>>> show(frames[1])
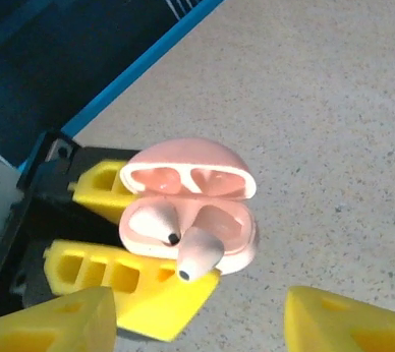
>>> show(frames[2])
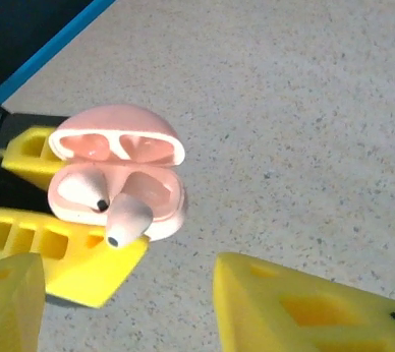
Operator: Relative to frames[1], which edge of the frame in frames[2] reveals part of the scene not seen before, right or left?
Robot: Right.
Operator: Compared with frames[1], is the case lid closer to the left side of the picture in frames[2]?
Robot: Yes.
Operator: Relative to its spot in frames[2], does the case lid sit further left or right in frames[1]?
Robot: Right.
